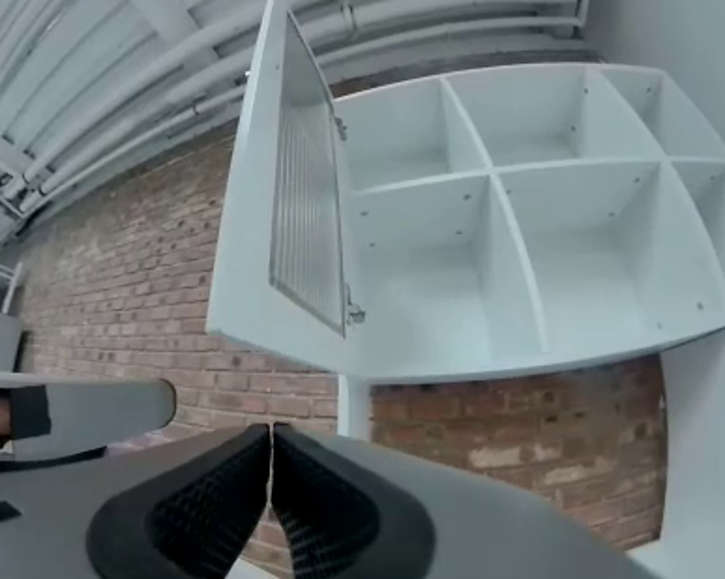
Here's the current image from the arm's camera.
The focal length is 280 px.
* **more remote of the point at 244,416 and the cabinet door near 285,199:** the point at 244,416
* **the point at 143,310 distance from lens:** 886 millimeters
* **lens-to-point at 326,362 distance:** 294 millimeters
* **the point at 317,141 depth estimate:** 398 millimeters
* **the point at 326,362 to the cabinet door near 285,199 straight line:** 171 millimeters
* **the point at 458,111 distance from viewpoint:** 572 millimeters
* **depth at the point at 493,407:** 649 millimeters
